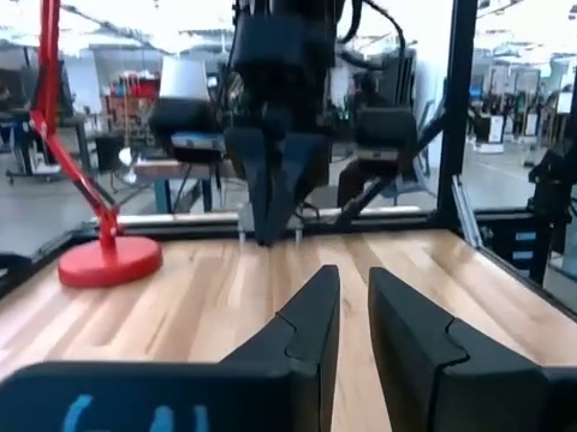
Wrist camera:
I want the one farther from the camera, point (280,126) or point (198,30).
Point (198,30).
Hey, which is nearer the camera, point (427,268) or point (88,125)?
Point (427,268).
What is the distance between point (398,167) and point (88,125), measured point to point? Roughly is fine.
6.0 m.
Can you tell how much farther the camera is from point (75,97) than from point (398,167)? Roughly is fine.
5.1 m.
